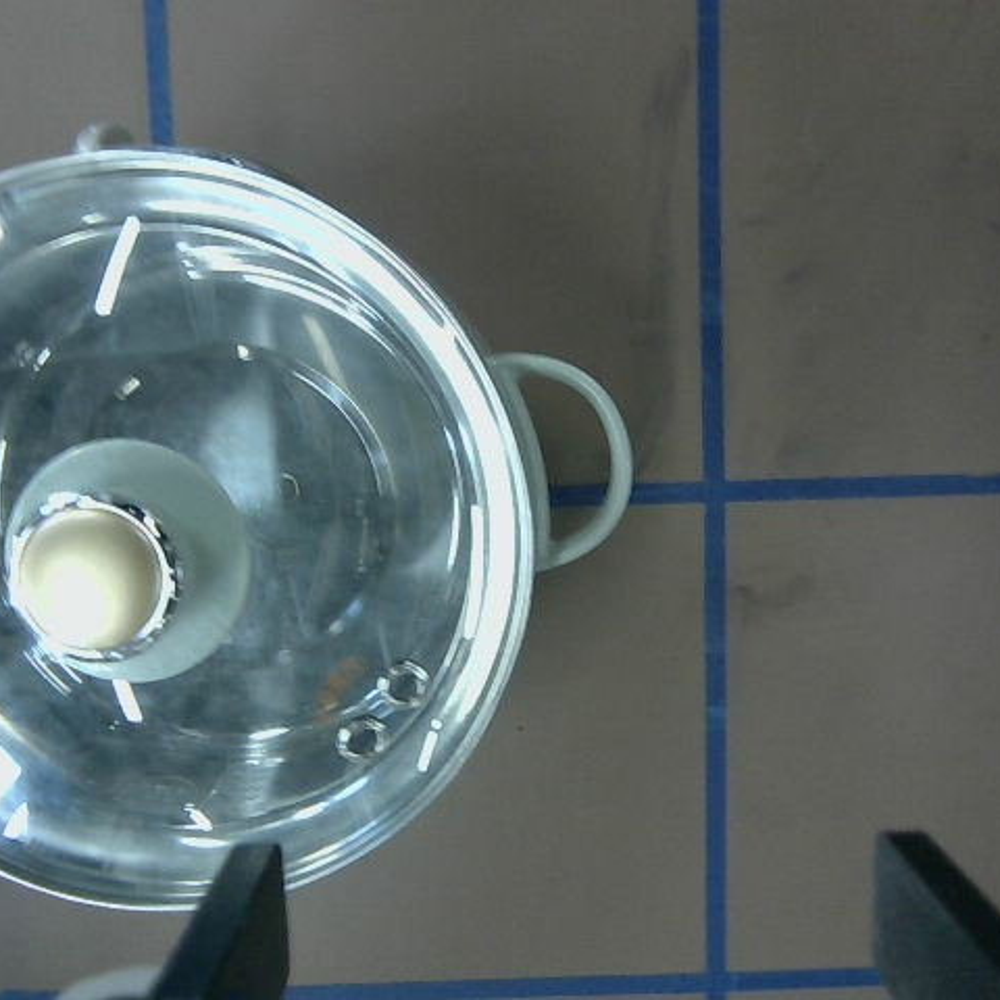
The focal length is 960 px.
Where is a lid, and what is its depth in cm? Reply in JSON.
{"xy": [184, 540], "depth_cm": 26.2}
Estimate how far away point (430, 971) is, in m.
0.464
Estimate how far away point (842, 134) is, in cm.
42.4
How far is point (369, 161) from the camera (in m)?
0.423
